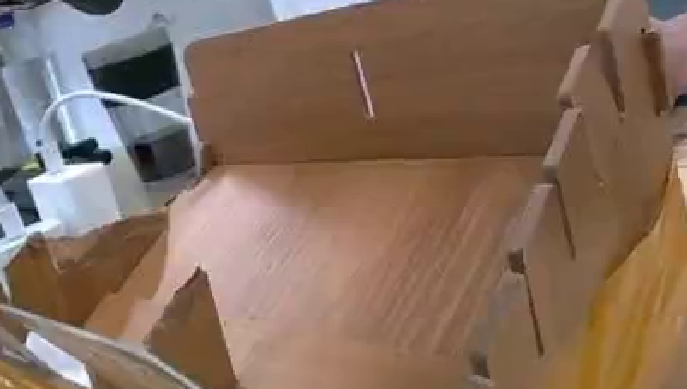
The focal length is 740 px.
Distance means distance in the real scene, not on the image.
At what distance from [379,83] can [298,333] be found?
98 millimetres

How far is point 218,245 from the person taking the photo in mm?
294

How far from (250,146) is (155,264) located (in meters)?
0.068

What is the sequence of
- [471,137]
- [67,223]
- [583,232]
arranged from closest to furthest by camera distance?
1. [583,232]
2. [471,137]
3. [67,223]

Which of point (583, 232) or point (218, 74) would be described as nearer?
point (583, 232)

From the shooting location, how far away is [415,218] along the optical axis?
0.833 ft

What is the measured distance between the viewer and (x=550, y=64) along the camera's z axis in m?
0.237

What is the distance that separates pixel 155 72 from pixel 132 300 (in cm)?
41.9

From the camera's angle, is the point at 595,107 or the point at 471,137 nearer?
the point at 595,107

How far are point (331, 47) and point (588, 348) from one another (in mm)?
149

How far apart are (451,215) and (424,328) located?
46mm

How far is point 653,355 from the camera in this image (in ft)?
0.684

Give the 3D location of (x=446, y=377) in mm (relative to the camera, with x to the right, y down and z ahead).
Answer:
(25, 47, 201)

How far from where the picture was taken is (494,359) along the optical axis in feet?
0.486

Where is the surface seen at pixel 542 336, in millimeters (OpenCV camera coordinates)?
(40, 29, 164)

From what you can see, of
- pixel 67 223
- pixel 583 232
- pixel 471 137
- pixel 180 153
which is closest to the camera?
pixel 583 232

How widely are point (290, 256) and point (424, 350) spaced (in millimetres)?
73

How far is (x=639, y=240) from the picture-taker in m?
0.205

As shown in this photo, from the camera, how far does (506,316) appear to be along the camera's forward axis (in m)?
0.152

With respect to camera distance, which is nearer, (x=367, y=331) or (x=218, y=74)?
(x=367, y=331)

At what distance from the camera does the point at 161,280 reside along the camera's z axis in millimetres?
296

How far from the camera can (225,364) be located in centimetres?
22.5

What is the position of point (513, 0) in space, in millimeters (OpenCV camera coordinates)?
(51, -60, 235)
